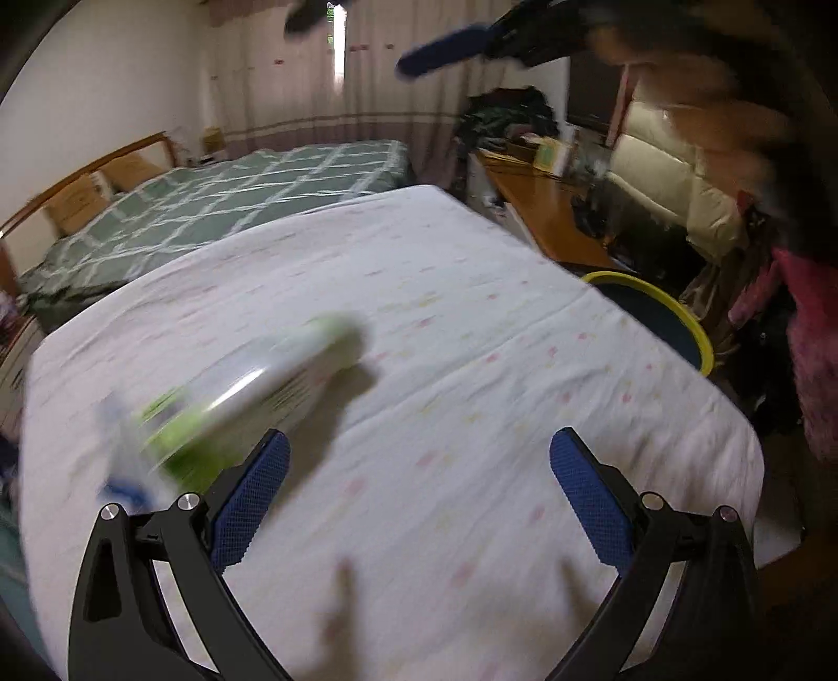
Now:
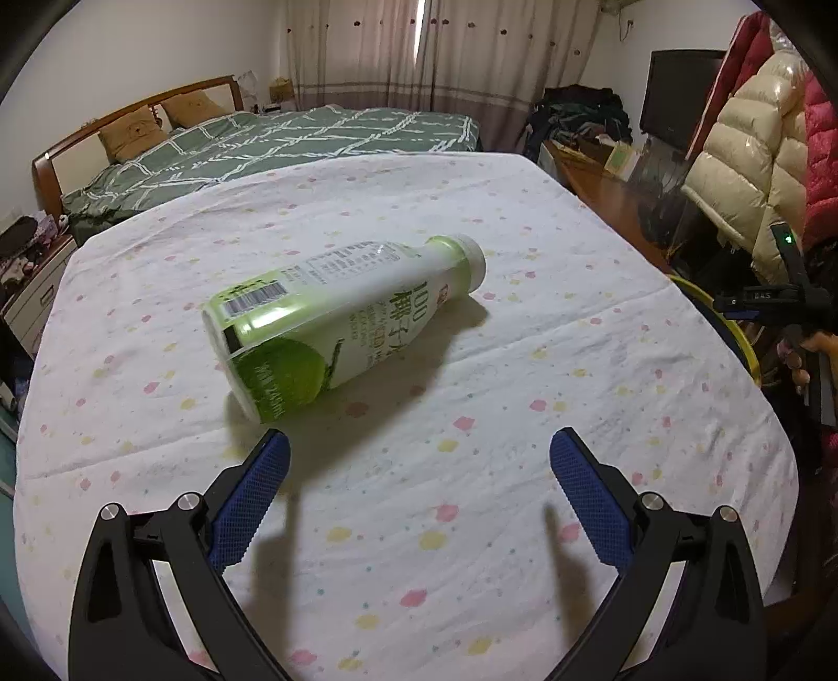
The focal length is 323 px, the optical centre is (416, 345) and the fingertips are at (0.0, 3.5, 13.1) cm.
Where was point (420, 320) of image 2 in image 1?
[303, 404]
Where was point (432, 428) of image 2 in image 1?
[324, 498]
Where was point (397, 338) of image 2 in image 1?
[284, 425]
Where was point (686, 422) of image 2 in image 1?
[602, 440]
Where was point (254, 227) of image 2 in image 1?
[177, 318]
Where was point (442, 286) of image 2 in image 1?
[317, 370]
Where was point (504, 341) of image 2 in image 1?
[394, 401]
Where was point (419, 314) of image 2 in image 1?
[301, 399]
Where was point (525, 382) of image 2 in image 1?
[412, 440]
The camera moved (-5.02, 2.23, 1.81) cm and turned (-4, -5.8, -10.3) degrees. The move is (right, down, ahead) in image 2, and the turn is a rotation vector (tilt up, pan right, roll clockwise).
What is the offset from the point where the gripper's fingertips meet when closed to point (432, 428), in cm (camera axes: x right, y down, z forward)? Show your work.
In image 1: (324, 498)
Lens distortion: too large to triangulate
Depth: about 14.2 cm
Right of the camera = (x - centre x) * depth / focal length = (432 - 416) * 14.2 / 323 = 0.7 cm
Down from the camera = (y - centre y) * depth / focal length = (428 - 345) * 14.2 / 323 = 3.6 cm
From the fingertips = (right, down, depth) - fingertips = (0.7, 3.6, 14.2) - (0.0, 3.5, 13.1) = (0.7, 0.1, 1.1) cm
Between the fingers? maybe
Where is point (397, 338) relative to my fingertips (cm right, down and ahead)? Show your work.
In image 1: (284, 425)
Lens distortion: too large to triangulate
Depth: about 15.0 cm
Right of the camera = (x - centre x) * depth / focal length = (397 - 416) * 15.0 / 323 = -0.9 cm
Down from the camera = (y - centre y) * depth / focal length = (338 - 345) * 15.0 / 323 = -0.3 cm
From the fingertips = (right, down, depth) - fingertips = (-0.9, -0.3, 15.0) - (0.0, 3.5, 13.1) = (-0.9, -3.8, 1.9) cm
Between the fingers? no
